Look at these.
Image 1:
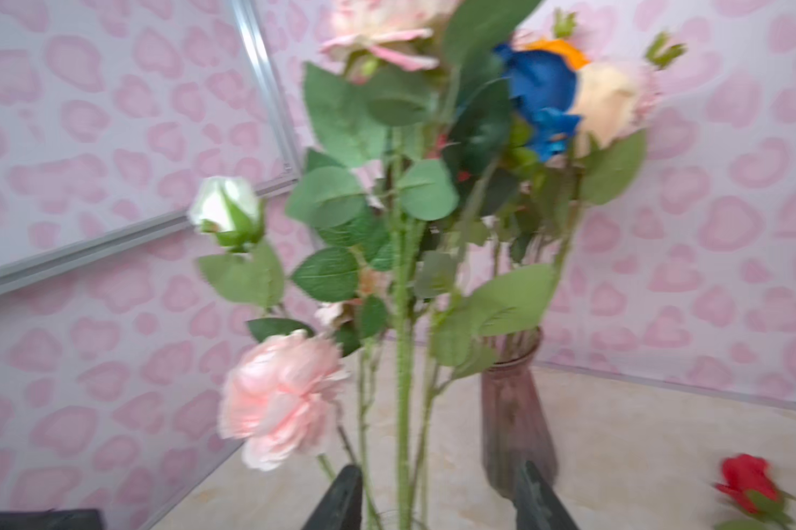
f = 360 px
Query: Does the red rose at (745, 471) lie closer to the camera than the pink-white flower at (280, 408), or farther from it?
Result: Farther
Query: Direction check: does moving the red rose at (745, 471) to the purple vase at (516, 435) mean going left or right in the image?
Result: Left
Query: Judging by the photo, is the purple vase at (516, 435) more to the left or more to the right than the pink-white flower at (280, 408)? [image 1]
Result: Right
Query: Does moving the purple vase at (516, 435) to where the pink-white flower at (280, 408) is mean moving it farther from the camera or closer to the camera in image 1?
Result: Closer
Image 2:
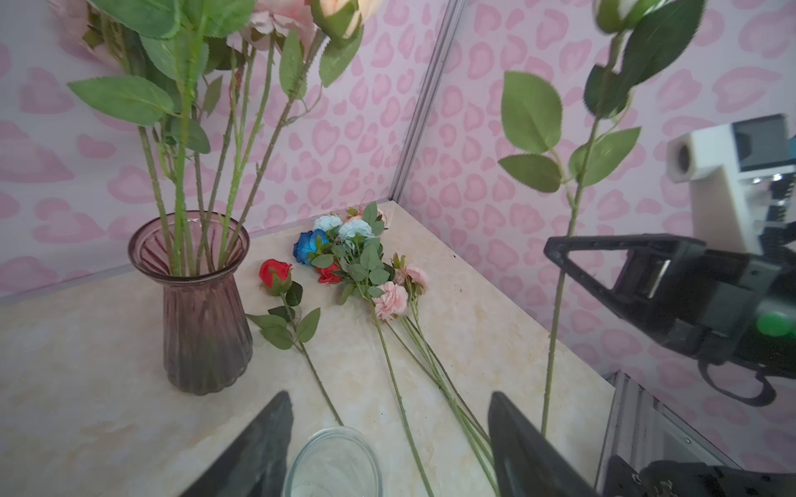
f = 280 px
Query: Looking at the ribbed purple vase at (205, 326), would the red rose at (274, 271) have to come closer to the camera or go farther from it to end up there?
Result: Closer
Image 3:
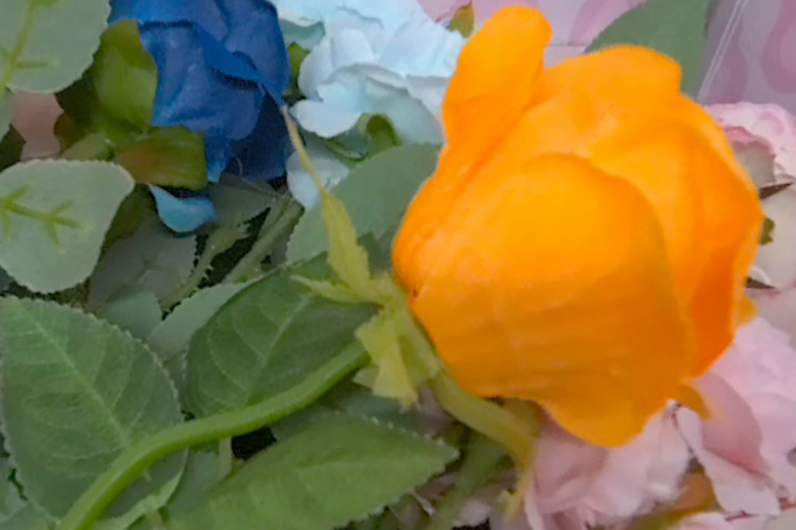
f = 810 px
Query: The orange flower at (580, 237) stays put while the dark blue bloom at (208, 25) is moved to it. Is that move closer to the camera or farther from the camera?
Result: Closer
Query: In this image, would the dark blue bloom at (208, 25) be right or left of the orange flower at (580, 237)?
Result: Left
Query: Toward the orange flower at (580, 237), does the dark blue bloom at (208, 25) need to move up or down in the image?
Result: Down
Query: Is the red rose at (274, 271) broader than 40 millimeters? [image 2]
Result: Yes
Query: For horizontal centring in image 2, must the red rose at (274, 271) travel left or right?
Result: Right
